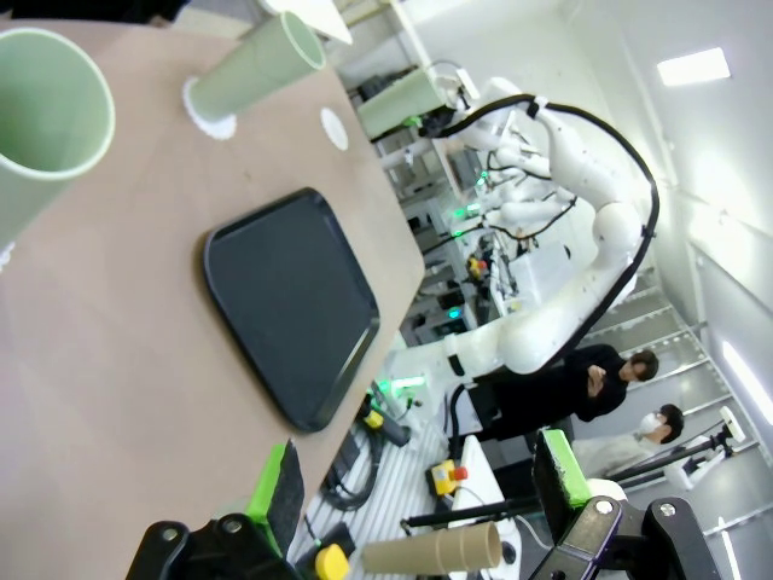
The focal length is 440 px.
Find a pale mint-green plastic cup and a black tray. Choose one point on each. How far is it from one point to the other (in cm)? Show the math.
Pale mint-green plastic cup: pixel (283, 51), depth ≈ 42.1 cm
Black tray: pixel (291, 293), depth ≈ 56.4 cm
Gap across the image ≈ 26.2 cm
Depth gap = 56.4 - 42.1 = 14.3 cm
Distance = sqrt(gap across the image^2 + depth gap^2) = sqrt(26.2^2 + 14.3^2) = 29.8 cm
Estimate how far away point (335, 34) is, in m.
1.157
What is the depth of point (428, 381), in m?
1.027
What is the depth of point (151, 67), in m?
0.423
